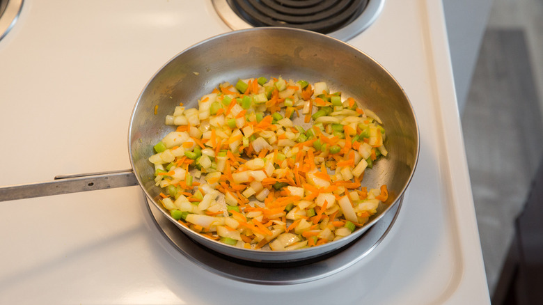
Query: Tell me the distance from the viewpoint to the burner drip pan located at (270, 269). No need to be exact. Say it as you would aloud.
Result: six hundred forty-four millimetres
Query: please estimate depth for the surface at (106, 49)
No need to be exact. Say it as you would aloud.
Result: seven hundred eighty millimetres
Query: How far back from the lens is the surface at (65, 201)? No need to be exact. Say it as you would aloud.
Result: six hundred seventy-three millimetres
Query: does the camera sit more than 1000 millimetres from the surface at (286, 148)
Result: no
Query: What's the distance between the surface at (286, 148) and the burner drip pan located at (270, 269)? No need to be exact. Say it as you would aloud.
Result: one hundred forty-three millimetres
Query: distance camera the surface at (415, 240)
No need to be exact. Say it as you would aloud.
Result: six hundred fifty-six millimetres
